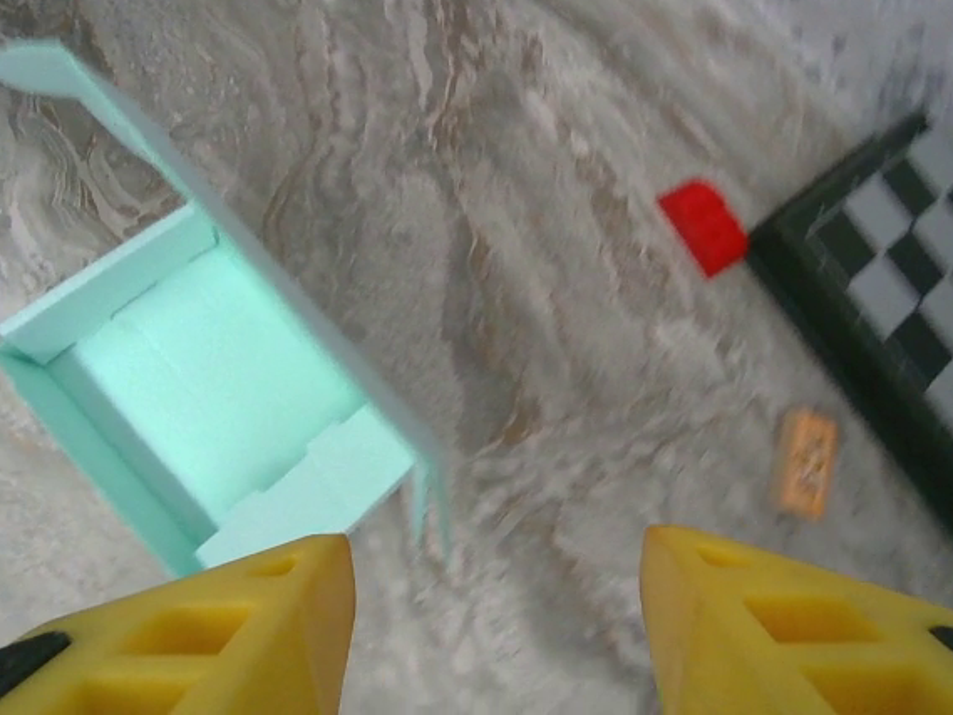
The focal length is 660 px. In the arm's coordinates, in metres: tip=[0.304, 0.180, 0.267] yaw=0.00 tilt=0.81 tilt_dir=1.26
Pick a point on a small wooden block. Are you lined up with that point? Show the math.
Small wooden block: pixel (808, 434)
Spot straight below the gripper: (344, 541)
Gap right in the image ≈ 0.273 m
Gap up in the image ≈ 0.055 m
Image right, in the arm's axes = (cos(yaw), sin(yaw)) = (cos(0.00), sin(0.00)) = (1.000, 0.000)
Image up, in the arm's axes = (-sin(yaw), cos(yaw)) = (0.000, 1.000)
Move = gap right × image right + gap up × image up = 0.273 × (1.000, 0.000) + 0.055 × (0.000, 1.000) = (0.273, 0.055) m
New position = tip + move = (0.304, 0.180) + (0.273, 0.055) = (0.577, 0.235) m
Distance to move = √(0.273² + 0.055²) = 0.278 m
Lined up (within 0.02 m)? 0.278 ≥ 0.02, so no
